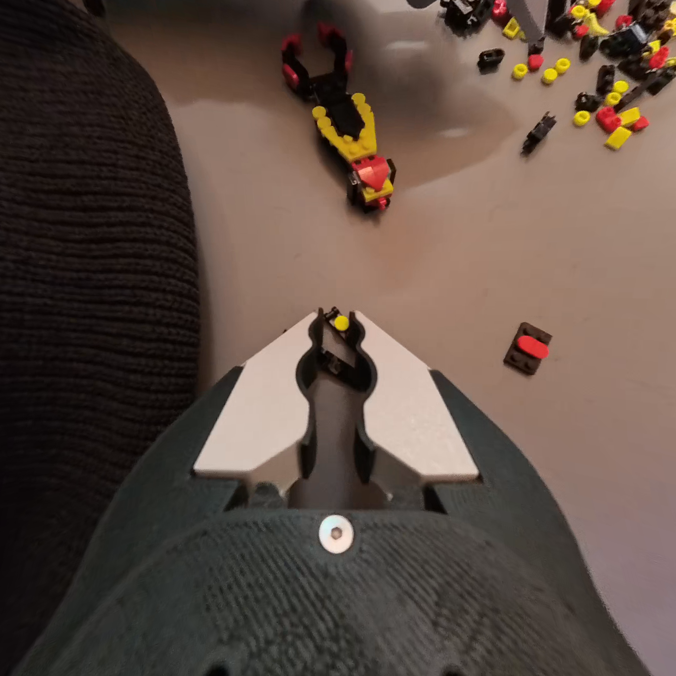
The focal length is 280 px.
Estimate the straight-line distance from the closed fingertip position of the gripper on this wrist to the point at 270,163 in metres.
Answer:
0.103

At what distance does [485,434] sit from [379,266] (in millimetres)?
112

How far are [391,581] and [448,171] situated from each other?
0.196 m

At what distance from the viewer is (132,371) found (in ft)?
0.380

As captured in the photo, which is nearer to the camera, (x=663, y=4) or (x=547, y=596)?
(x=547, y=596)

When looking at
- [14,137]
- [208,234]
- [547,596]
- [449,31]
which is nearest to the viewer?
[547,596]

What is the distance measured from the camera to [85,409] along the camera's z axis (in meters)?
0.110

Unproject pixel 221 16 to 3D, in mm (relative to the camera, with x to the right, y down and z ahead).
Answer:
(-78, -216, 190)

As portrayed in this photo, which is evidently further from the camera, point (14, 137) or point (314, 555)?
point (14, 137)

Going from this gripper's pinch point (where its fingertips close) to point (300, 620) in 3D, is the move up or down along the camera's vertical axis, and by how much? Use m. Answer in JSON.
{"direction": "down", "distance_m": 0.055}

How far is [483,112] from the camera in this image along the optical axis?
6.97 inches

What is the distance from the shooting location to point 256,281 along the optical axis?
0.527ft

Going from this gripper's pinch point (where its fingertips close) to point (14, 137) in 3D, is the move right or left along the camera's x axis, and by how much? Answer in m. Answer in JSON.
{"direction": "left", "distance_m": 0.118}

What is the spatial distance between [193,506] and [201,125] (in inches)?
8.38

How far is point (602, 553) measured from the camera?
13.6 centimetres

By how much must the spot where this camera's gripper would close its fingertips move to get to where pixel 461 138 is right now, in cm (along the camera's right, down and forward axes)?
(7.6, -10.8, 2.2)

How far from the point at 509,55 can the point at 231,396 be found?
0.265 metres

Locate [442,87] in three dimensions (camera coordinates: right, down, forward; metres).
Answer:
(0.067, -0.159, 0.180)

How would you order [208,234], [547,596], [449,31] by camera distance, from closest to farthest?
[547,596], [208,234], [449,31]

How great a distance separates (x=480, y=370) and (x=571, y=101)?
18.2 centimetres

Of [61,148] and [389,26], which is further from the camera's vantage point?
[389,26]

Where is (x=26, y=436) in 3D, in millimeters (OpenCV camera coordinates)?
(-112, 35, 102)

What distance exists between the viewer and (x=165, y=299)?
11.4 cm

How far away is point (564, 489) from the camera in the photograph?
0.464 ft

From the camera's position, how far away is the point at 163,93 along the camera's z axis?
0.181m

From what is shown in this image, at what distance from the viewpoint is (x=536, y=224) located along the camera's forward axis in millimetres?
165

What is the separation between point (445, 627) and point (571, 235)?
19.9 cm
